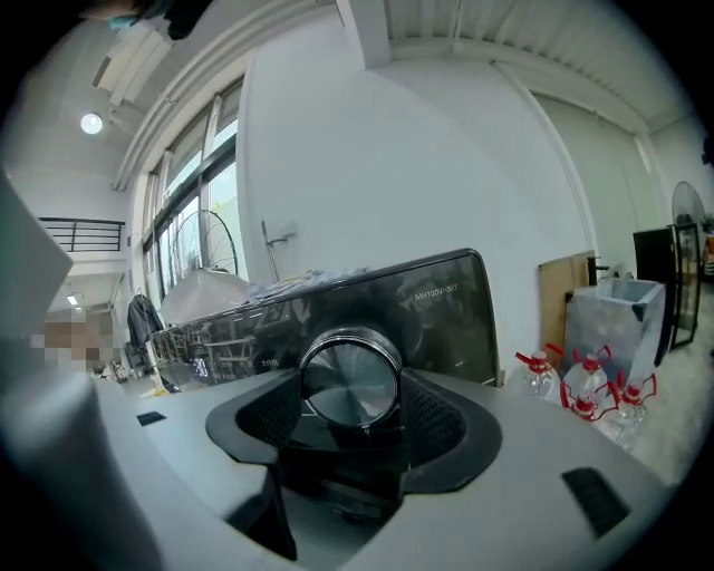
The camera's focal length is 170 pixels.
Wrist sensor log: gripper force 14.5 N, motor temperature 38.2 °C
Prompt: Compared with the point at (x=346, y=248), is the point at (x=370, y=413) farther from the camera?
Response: no

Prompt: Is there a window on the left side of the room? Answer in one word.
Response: Yes

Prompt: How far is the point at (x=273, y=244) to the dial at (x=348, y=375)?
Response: ~99.4 cm

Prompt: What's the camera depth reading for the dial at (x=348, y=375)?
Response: ~8.8 cm

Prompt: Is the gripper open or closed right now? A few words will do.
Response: Open, around the round knob

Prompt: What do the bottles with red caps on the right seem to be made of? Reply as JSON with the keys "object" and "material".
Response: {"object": "bottles with red caps", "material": "clear plastic"}

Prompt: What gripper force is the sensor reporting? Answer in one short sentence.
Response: The gripper force is 14.5 N.

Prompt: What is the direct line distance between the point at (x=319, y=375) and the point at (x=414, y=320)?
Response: ~6.7 cm

